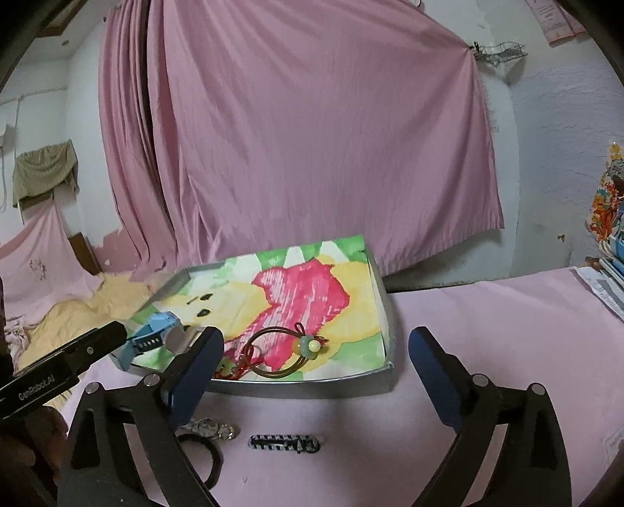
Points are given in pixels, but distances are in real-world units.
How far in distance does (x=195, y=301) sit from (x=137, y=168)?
1.271 m

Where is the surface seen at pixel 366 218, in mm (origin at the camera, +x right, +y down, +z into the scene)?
(216, -180, 960)

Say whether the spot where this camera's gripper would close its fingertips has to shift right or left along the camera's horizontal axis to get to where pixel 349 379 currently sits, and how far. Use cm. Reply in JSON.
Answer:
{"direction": "right", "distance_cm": 2.4}

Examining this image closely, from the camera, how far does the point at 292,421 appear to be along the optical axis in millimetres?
162

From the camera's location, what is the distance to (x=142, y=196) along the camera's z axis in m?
1.187

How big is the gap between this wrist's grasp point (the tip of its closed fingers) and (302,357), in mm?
106

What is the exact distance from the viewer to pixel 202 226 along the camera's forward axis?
0.952 metres

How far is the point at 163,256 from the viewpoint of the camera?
1439 millimetres

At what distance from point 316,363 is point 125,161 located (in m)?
1.743

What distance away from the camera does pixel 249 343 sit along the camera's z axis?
0.247 meters

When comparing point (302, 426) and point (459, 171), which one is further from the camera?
point (459, 171)

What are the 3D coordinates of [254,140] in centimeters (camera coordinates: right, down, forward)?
(-24.8, -51.6, 89.7)

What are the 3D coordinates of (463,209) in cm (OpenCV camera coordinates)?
(65.1, -23.1, 87.5)

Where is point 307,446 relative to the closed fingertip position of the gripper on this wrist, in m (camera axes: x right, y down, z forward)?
(-0.006, 0.097, 0.007)

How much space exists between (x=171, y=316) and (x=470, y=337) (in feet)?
1.118

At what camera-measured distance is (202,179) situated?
93.9 cm

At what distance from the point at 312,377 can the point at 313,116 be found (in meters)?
0.952

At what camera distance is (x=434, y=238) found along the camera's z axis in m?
0.937

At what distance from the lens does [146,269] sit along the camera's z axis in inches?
57.52

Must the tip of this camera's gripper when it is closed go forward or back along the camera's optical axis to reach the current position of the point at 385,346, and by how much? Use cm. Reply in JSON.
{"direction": "forward", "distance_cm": 7.1}

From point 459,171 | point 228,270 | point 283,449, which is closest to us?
point 283,449

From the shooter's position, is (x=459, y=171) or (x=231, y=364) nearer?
(x=231, y=364)

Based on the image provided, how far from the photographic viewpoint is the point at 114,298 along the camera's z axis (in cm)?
123.1

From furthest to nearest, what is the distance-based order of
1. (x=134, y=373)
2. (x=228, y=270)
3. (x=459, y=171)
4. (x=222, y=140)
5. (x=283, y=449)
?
1. (x=222, y=140)
2. (x=459, y=171)
3. (x=228, y=270)
4. (x=134, y=373)
5. (x=283, y=449)

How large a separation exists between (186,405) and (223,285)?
341 mm

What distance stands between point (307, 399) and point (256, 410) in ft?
0.150

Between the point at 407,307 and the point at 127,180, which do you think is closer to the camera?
the point at 407,307
